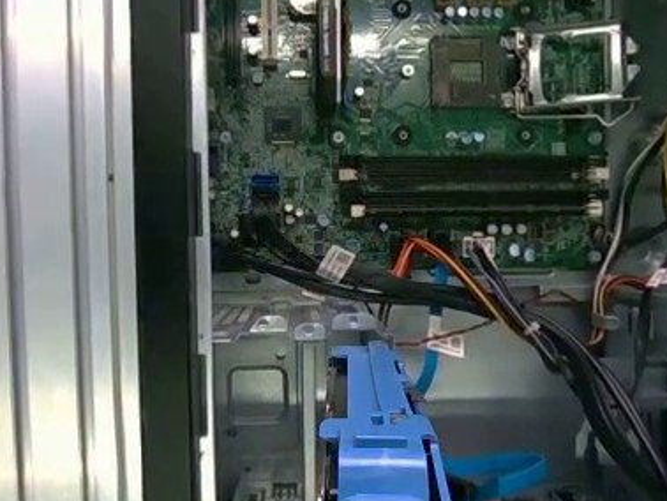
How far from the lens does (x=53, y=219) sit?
0.427 metres

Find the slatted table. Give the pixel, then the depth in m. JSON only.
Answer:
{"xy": [6, 371], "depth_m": 0.427}

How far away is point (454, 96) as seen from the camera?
0.419 m

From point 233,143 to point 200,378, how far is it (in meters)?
0.186

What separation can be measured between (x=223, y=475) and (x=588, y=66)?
33.5 cm

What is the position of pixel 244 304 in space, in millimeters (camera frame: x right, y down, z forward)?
(-53, 32, 416)

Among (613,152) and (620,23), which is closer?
(620,23)

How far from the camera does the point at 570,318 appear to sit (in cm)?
43.6

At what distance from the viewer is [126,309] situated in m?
0.430

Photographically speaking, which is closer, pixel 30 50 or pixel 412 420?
pixel 412 420

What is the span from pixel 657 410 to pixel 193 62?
308 millimetres

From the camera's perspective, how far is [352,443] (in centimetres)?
14.3

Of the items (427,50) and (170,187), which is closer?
(170,187)

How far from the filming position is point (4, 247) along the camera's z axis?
16.76 inches

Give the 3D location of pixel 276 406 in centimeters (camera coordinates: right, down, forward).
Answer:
(-3.6, 9.7, 43.2)

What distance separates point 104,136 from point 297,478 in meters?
0.240

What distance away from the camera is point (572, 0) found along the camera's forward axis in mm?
422

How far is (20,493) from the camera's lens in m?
0.429
